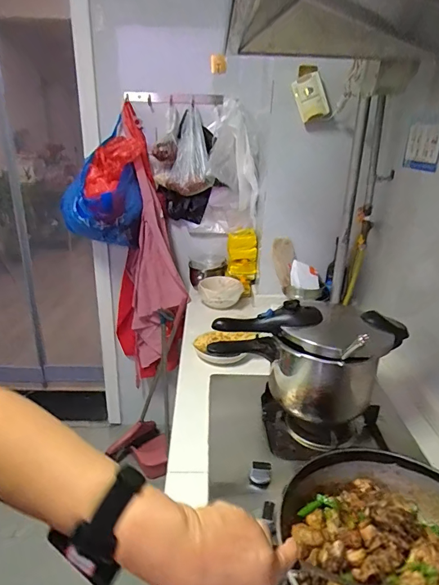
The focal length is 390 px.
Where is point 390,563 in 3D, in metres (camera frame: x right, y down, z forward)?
(0.220, 0.349, 0.505)

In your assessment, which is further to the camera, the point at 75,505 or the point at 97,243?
the point at 97,243

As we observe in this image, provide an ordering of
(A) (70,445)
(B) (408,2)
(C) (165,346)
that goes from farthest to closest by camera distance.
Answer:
1. (C) (165,346)
2. (B) (408,2)
3. (A) (70,445)

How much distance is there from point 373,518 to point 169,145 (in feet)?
4.212

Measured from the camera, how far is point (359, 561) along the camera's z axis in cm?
50.6

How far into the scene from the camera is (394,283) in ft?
4.416

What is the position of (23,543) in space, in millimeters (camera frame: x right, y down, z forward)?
(-760, 974, 1528)

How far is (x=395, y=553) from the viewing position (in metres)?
0.527

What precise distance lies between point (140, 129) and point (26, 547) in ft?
5.446

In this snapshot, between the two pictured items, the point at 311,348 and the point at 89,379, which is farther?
the point at 89,379

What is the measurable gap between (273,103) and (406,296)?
30.83 inches

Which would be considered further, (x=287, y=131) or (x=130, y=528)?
(x=287, y=131)

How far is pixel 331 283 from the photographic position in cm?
138.2

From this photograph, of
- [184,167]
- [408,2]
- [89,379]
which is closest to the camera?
[408,2]

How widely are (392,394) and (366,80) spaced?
81.3cm

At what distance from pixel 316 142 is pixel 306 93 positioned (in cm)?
15.3

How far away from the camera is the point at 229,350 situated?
0.781m

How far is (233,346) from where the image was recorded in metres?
0.790

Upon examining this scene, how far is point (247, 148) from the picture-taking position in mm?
1435

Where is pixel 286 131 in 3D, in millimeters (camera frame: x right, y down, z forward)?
(227, -543, 1329)

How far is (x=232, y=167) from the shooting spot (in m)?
1.422

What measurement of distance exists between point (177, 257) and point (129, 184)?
348 millimetres

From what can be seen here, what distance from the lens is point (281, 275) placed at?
1348 mm
